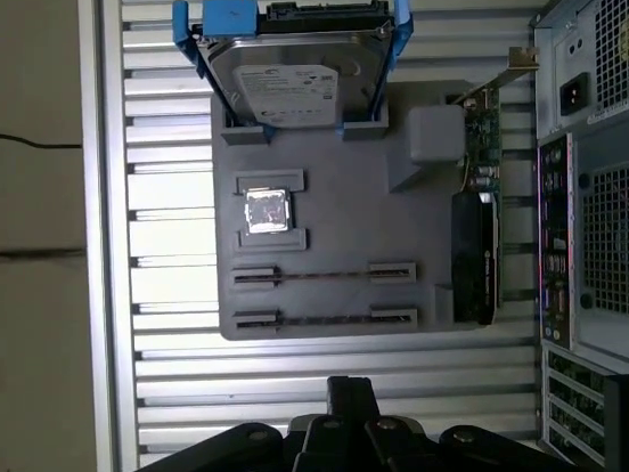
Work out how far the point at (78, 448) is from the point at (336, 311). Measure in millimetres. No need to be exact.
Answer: 1170 mm
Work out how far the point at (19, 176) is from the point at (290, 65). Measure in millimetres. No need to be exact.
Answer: 1212 mm
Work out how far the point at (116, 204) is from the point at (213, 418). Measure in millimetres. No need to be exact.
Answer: 198 mm
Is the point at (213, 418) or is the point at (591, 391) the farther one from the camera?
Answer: the point at (213, 418)
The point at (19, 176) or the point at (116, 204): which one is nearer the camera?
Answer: the point at (116, 204)
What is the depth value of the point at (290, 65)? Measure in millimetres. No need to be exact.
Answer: 251 mm
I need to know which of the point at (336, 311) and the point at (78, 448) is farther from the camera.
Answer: the point at (78, 448)
